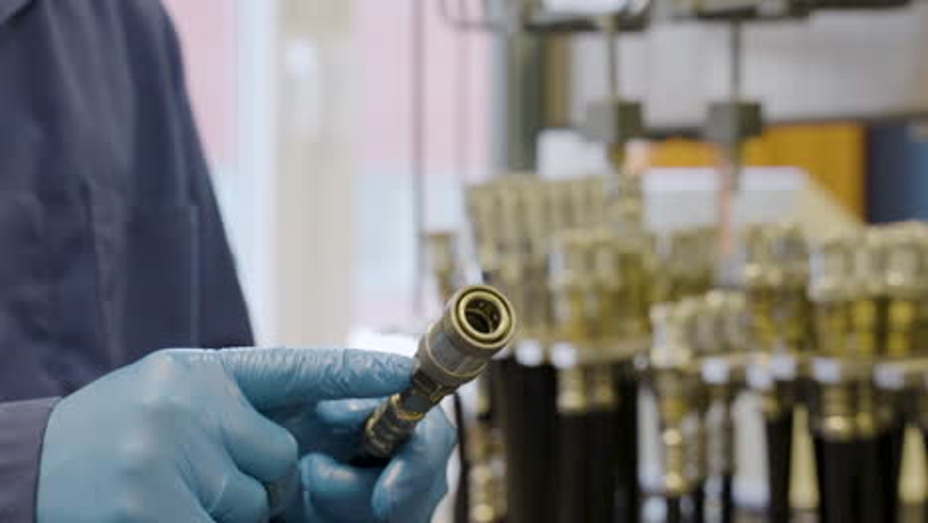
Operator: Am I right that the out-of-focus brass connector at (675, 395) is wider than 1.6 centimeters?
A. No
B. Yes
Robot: B
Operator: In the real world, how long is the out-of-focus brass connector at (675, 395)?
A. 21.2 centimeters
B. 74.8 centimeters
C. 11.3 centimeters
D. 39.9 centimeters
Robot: C
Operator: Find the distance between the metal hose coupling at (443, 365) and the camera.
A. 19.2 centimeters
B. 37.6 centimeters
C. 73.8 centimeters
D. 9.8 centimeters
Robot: C
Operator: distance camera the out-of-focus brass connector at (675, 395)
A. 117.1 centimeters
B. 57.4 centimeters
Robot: A
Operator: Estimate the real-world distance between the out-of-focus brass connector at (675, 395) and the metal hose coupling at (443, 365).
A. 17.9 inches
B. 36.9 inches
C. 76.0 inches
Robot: A
